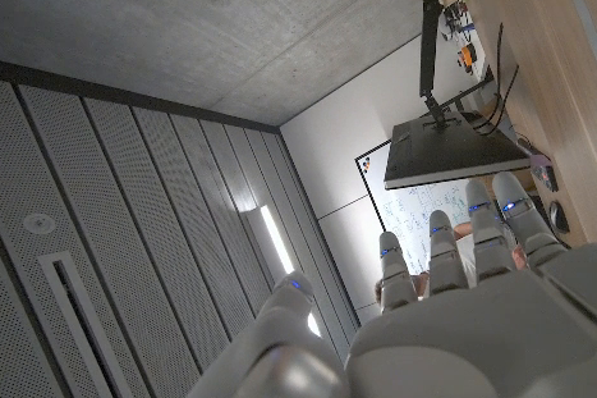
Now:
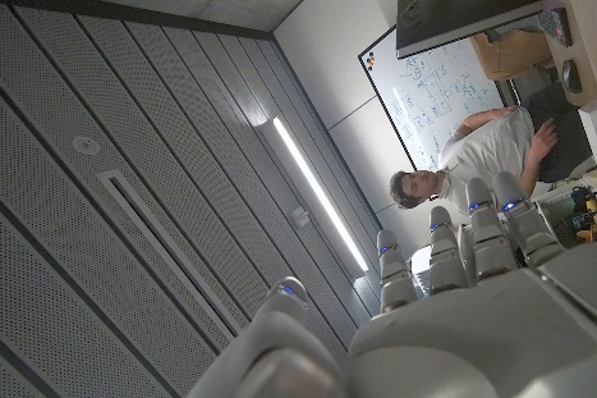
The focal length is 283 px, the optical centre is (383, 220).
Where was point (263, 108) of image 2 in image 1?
[255, 195]
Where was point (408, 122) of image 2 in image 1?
[397, 224]
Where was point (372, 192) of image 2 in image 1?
[354, 285]
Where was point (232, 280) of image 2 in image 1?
[167, 394]
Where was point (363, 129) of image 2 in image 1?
[353, 223]
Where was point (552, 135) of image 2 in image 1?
hidden
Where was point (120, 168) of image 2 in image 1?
[72, 250]
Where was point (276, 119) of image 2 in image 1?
[265, 207]
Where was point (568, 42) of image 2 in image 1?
[554, 188]
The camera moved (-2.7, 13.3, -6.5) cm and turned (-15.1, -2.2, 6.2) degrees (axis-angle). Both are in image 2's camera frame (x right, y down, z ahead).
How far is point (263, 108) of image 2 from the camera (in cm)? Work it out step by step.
In image 1: (255, 195)
Lens distortion: small, but non-square pixels can throw off triangulation
Depth: about 197.9 cm
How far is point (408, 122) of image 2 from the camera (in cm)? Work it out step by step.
In image 1: (397, 224)
Lens distortion: small, but non-square pixels can throw off triangulation
Depth: about 213.5 cm
